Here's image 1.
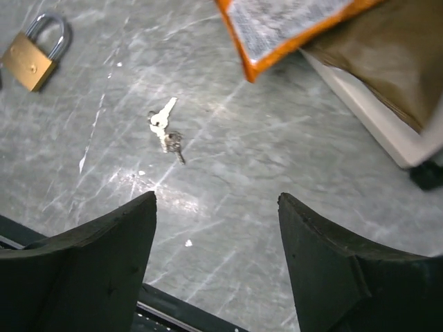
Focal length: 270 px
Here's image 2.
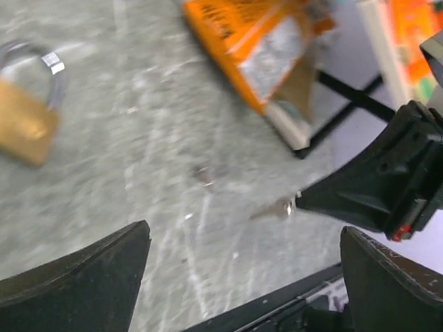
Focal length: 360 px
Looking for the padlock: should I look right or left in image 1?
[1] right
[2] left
2
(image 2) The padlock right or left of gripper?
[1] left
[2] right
1
